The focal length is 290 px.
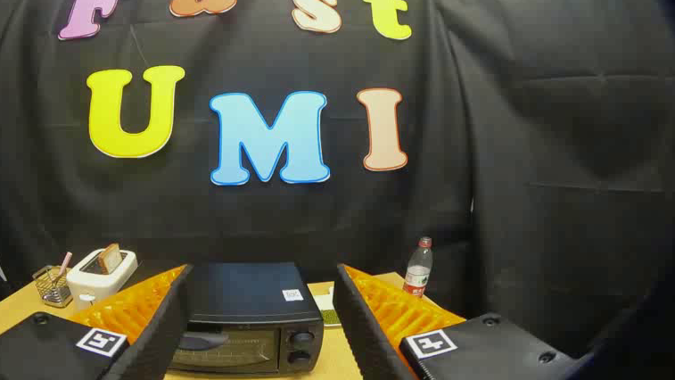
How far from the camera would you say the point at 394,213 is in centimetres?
97.5

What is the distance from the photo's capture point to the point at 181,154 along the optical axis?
2.319 feet

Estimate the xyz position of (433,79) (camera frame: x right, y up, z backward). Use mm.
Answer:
(371, 433, -931)

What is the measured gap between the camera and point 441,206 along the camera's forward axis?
99.3cm

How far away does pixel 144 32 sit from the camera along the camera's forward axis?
60.1cm

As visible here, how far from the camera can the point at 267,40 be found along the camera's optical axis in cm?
75.1

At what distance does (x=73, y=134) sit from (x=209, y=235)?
55.5 centimetres

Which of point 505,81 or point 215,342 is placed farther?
point 505,81

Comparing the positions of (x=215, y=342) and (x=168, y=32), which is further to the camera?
(x=168, y=32)

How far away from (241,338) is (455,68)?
1128mm

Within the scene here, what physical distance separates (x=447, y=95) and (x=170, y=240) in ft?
3.512

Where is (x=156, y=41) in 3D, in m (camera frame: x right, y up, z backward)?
(-0.529, 0.508, -0.623)

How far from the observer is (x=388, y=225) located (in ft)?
3.189

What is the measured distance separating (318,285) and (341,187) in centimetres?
35.4

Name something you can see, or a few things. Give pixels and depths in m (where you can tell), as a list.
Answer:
- white toaster (98, 280): 0.385 m
- small wire basket (53, 285)
- black toaster oven (252, 317): 0.368 m
- plastic bottle (419, 267): 0.685 m

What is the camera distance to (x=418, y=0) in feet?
3.068

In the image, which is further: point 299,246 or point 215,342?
point 299,246

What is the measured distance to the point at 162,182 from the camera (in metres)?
0.695
